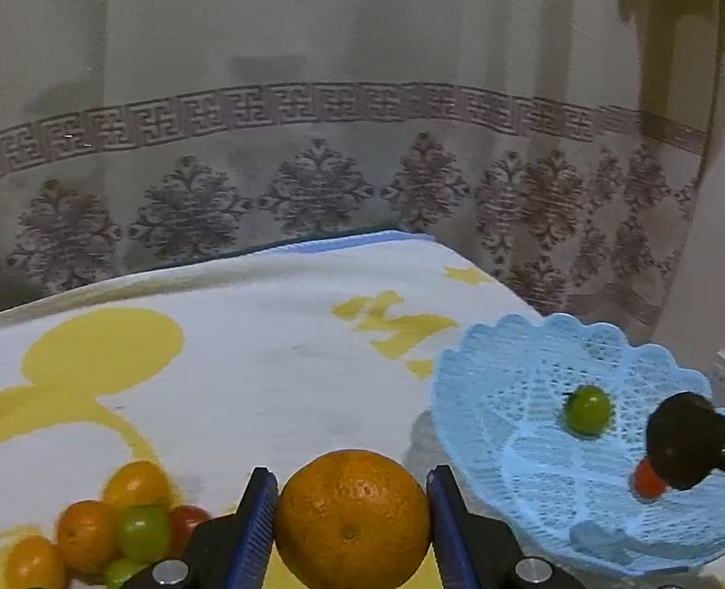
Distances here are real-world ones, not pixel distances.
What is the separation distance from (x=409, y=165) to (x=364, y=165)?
6.6 cm

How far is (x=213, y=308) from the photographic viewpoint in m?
0.42

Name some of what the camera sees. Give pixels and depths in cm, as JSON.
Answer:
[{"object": "basket", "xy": [520, 388], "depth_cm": 32.0}, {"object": "patterned curtain", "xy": [215, 76], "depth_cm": 45.8}]

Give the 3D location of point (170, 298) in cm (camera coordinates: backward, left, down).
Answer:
(-44.1, 18.6, 0.0)

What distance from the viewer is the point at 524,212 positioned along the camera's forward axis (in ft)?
2.18

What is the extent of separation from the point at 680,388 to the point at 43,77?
0.62 m

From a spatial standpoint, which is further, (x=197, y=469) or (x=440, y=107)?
(x=440, y=107)

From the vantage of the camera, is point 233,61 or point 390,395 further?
point 233,61

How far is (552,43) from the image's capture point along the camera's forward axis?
0.53 metres

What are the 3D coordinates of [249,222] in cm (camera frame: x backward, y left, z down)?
(-56.9, 13.6, -8.9)

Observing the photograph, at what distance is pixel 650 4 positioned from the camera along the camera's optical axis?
660 millimetres

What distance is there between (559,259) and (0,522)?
725 millimetres

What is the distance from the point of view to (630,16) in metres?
0.66

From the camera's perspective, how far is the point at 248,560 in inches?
3.26

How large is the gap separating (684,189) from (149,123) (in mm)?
930

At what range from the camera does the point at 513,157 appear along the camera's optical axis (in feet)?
1.81

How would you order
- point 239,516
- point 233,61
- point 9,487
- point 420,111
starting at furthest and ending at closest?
1. point 420,111
2. point 233,61
3. point 9,487
4. point 239,516

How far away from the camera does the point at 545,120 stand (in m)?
0.59
